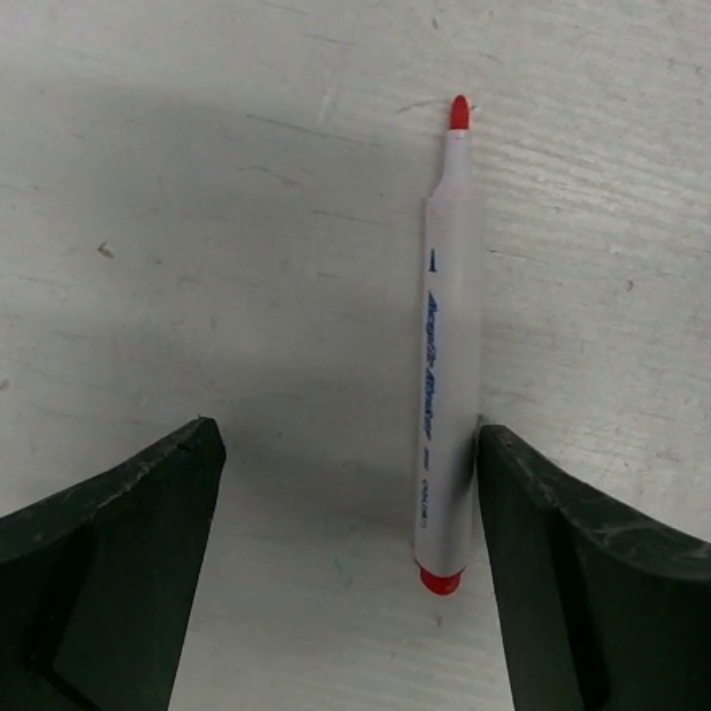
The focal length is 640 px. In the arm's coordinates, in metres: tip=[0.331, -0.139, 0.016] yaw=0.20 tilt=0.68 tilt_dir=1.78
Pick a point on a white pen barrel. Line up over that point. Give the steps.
White pen barrel: pixel (451, 375)
Going straight down, the gripper lands at: (347, 432)
Gap right in the picture ≈ 0.024 m
Gap up in the picture ≈ 0.016 m
Picture right, in the arm's axes = (cos(yaw), sin(yaw)) = (cos(0.20), sin(0.20)) = (0.980, 0.199)
Picture up, in the arm's axes = (-sin(yaw), cos(yaw)) = (-0.199, 0.980)
Move = gap right × picture right + gap up × picture up = 0.024 × (0.980, 0.199) + 0.016 × (-0.199, 0.980) = (0.020, 0.020) m
New position = tip + move = (0.331, -0.139) + (0.020, 0.020) = (0.351, -0.119) m
Length of the move = √(0.020² + 0.020²) = 0.028 m
Lined up before moving (within 0.02 m)? 0.028 ≥ 0.02, so no
